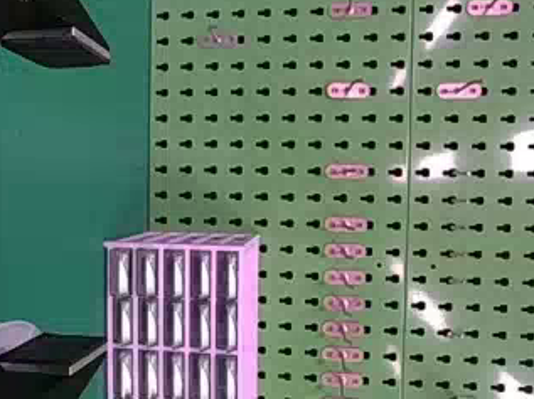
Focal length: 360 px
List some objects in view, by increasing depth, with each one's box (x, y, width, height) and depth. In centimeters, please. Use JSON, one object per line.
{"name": "pink drawer organizer", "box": [104, 232, 155, 167], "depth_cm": 56.3}
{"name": "pink pegboard hook", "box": [436, 79, 49, 22], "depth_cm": 66.3}
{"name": "pink pegboard hook", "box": [327, 79, 45, 22], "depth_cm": 67.8}
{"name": "pink pegboard hook", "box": [325, 163, 46, 17], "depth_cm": 68.7}
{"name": "pink pegboard hook", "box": [325, 244, 42, 15], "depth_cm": 69.1}
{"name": "pink pegboard hook", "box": [325, 269, 41, 19], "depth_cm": 69.2}
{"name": "pink pegboard hook", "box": [325, 217, 44, 15], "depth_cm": 69.3}
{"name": "pink pegboard hook", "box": [323, 296, 43, 19], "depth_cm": 69.3}
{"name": "pink pegboard hook", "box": [322, 320, 44, 23], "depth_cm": 69.6}
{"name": "pink pegboard hook", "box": [322, 347, 42, 17], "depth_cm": 69.7}
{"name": "pink pegboard hook", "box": [197, 25, 47, 24], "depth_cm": 69.9}
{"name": "pink pegboard hook", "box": [322, 372, 42, 17], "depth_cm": 70.2}

